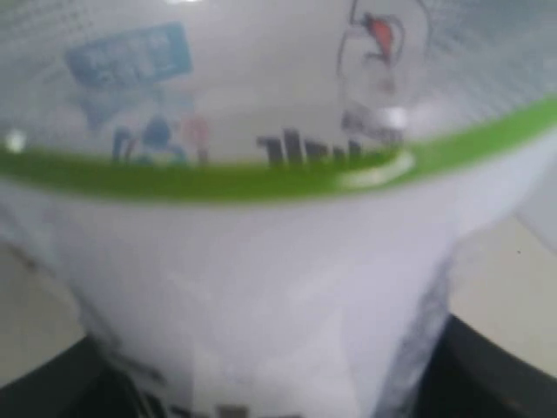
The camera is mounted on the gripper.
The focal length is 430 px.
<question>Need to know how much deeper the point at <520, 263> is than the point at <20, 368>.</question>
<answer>about 0.123 metres</answer>
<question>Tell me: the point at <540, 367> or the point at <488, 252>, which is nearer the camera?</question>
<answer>the point at <540, 367></answer>
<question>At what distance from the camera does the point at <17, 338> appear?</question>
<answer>about 0.154 metres</answer>
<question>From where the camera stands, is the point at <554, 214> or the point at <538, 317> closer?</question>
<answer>the point at <538, 317></answer>
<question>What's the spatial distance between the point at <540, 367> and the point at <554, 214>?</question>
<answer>about 0.116 metres</answer>
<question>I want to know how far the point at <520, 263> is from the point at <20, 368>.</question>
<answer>about 0.272 metres</answer>
